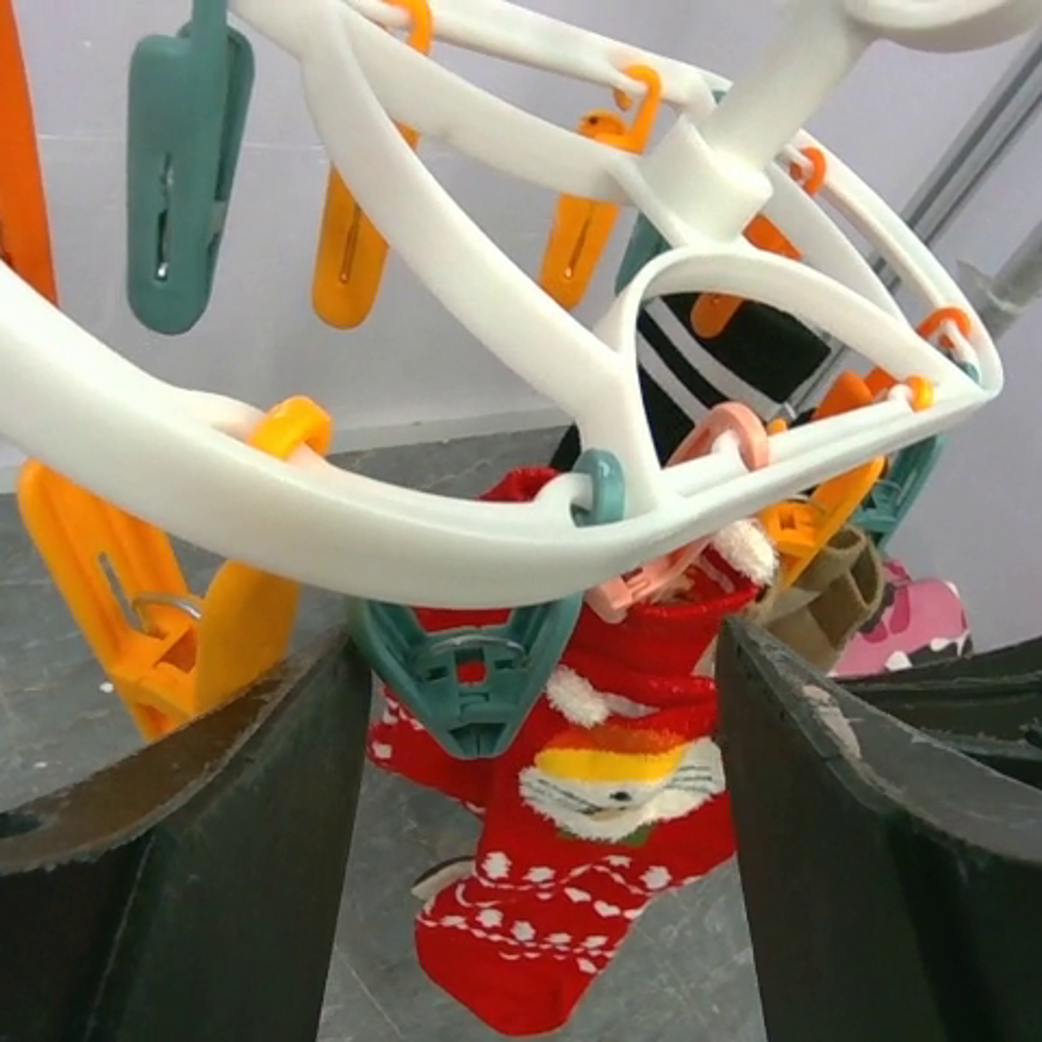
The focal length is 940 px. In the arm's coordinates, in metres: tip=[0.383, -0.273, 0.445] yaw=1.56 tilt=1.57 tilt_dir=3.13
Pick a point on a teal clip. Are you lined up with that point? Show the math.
Teal clip: at (189, 74)
Where the gripper would land if lowered straight down: (541, 641)
Offset right in the picture ≈ -0.074 m
Offset up in the picture ≈ 0.083 m
Picture right, in the arm's axes = (cos(yaw), sin(yaw)) = (cos(1.56), sin(1.56)) = (0.011, 1.000)
Picture up, in the arm's axes = (-sin(yaw), cos(yaw)) = (-1.000, 0.011)
Move = offset right × picture right + offset up × picture up = -0.074 × (0.011, 1.000) + 0.083 × (-1.000, 0.011) = (-0.084, -0.073) m
New position = tip + move = (0.383, -0.273) + (-0.084, -0.073) = (0.299, -0.346) m
Distance to move = √((-0.084)² + (-0.073)²) = 0.111 m
Lined up (within 0.02 m)? 0.111 ≥ 0.02, so no
